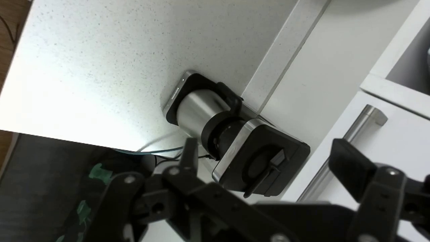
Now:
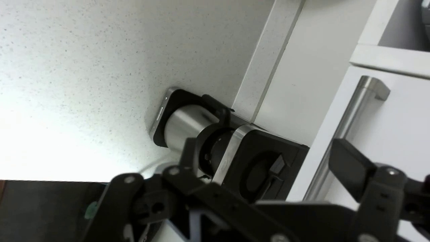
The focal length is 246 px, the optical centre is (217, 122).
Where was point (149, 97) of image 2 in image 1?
[167, 77]
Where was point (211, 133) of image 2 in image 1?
[222, 120]
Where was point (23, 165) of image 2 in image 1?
[48, 124]
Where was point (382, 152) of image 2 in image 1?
hidden
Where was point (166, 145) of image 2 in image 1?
[176, 123]
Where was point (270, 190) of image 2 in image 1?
[268, 178]
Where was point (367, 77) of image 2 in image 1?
[371, 106]
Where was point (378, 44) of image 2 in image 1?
[386, 78]
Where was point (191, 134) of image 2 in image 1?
[202, 118]
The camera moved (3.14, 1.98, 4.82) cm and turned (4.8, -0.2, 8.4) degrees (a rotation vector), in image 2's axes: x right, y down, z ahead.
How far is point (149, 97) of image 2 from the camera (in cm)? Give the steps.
In image 1: (167, 77)
Lens distortion: small
Corrected for the turn = (167, 77) rotated by (-4.8, 0.2, -8.4) degrees = (164, 106)
Disparity in x = 164 - 149 = 15 px
Pixels from centre = 164 - 217 = -53 px
Depth = (focal length * move right - pixels from centre * move ahead) / disparity = (246 * 3.14 - (-53) * 4.82) / 15 = (772.44 - (-255.46)) / 15 = 1027.9 / 15 = 68.5 cm
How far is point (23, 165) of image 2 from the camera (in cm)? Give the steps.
In image 1: (48, 124)
Lens distortion: small
Corrected for the turn = (48, 124) rotated by (-4.8, 0.2, -8.4) degrees = (51, 169)
Disparity in x = 51 - 23 = 28 px
Pixels from centre = 51 - 217 = -166 px
Depth = (focal length * move right - pixels from centre * move ahead) / disparity = (246 * 3.14 - (-166) * 4.82) / 28 = (772.44 - (-800.12)) / 28 = 1572.56 / 28 = 56.2 cm
